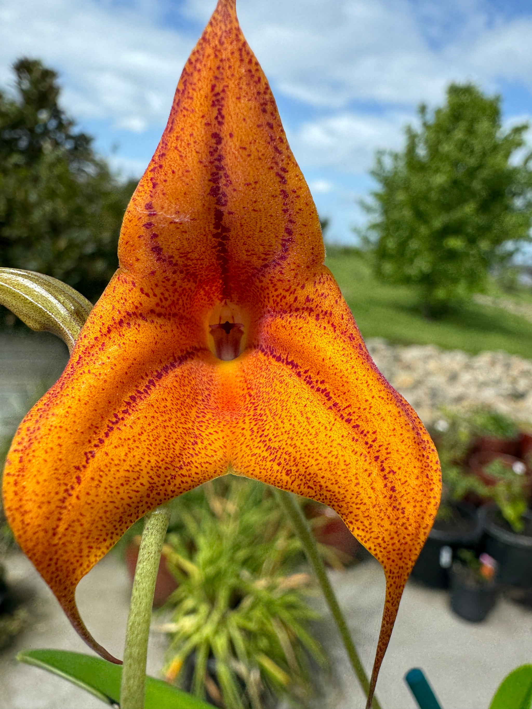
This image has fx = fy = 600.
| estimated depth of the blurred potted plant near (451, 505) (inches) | 44 |
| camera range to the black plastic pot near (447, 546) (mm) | 1008 |
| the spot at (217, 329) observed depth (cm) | 26 |
